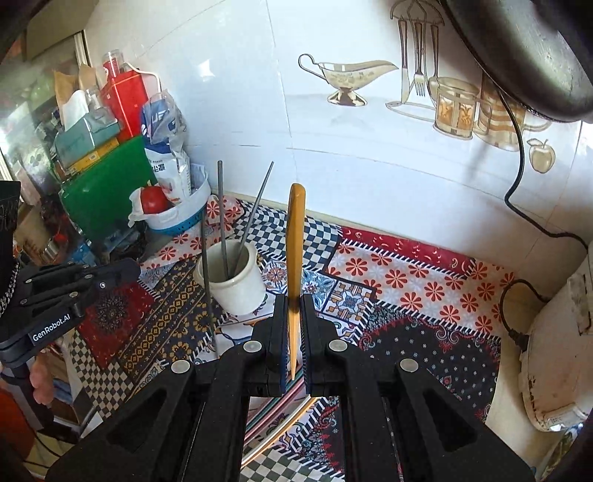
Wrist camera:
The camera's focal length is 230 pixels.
the point at column 113, row 230 z distance from camera = 18.7 in
the point at column 95, row 257 vs the point at column 210, row 400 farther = the point at column 95, row 257
farther from viewpoint the point at column 227, row 249 vs the point at column 280, row 192 = the point at column 280, row 192
the point at column 227, row 249 to the point at column 113, row 230 straight line = 15.5 in
the point at column 268, row 211 range from camera = 19.5 in
the point at column 235, row 209 depth value = 21.7 in
d(the point at column 268, row 211, the point at column 95, row 257) = 17.6 in
